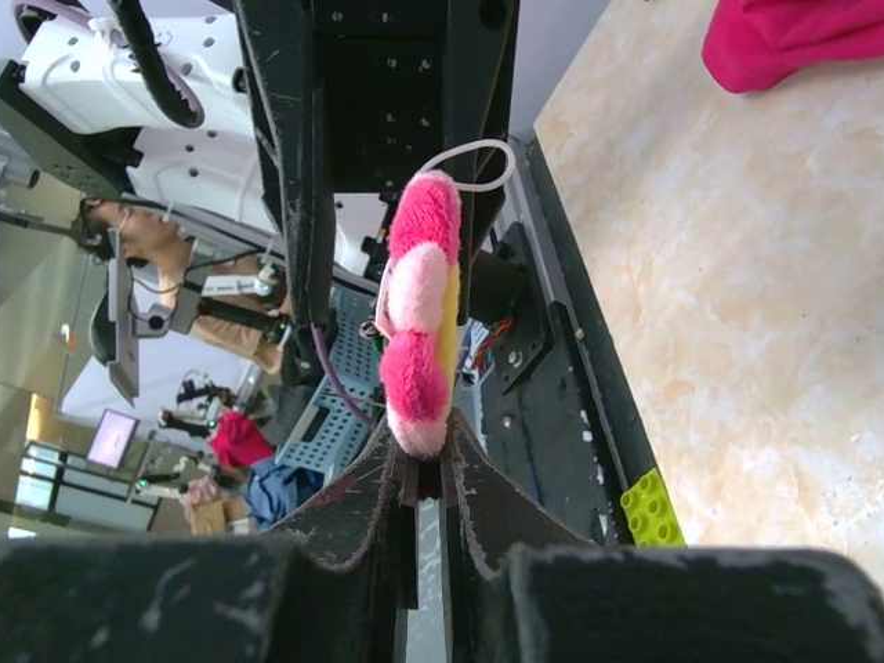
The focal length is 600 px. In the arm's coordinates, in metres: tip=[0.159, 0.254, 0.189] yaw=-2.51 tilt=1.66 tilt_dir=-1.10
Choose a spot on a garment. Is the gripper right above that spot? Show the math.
Garment: pixel (772, 35)
Where the gripper would land: (882, 592)
Error right in the image: about 0.120 m, ignoring height (the point only appears left of the landing spot because of the viewpoint)
Error up in the image: about 0.244 m
Image right, in the arm's axes = (cos(yaw), sin(yaw)) = (cos(-2.51), sin(-2.51)) = (-0.807, -0.590)
Image up, in the arm's axes = (-sin(yaw), cos(yaw)) = (0.590, -0.807)
Move = error right * image right + error up * image up = 0.120 * (-0.807, -0.590) + 0.244 * (0.590, -0.807) = (0.047, -0.268) m
Target = tip + move = (0.159, 0.254) + (0.047, -0.268) = (0.206, -0.014) m
Distance to move = sqrt(0.047^2 + (-0.268)^2) = 0.272 m
Lined up (within 0.02 m)? 0.272 >= 0.02, so no
